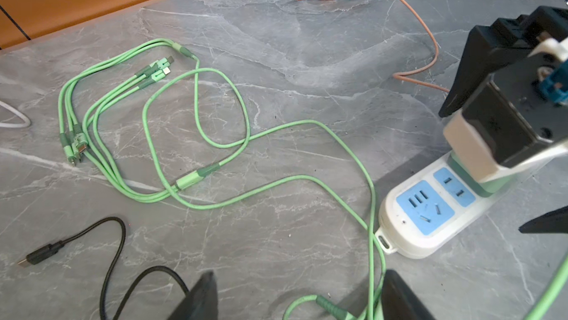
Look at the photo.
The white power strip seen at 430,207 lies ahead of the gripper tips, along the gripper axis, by 11.2 cm.
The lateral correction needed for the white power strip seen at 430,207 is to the right.
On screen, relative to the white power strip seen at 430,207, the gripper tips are lower.
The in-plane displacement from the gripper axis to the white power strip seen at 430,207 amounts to 10.4 cm to the right and 6.8 cm down.
